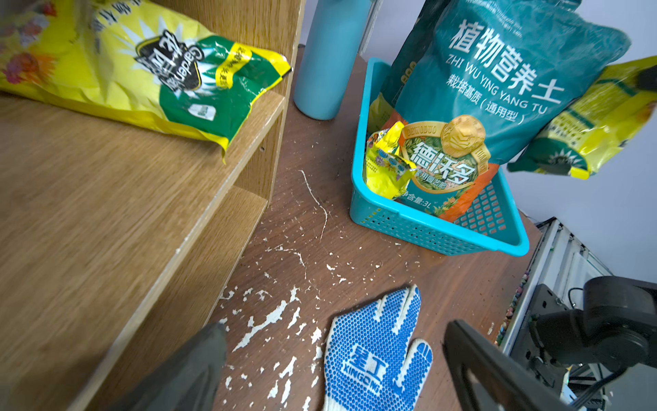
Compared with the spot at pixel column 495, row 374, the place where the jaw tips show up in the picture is higher.
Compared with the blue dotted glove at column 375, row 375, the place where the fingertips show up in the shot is higher.
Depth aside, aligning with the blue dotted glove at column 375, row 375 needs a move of 50 millimetres to the right and 192 millimetres down.
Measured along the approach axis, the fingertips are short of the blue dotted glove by 87 millimetres.
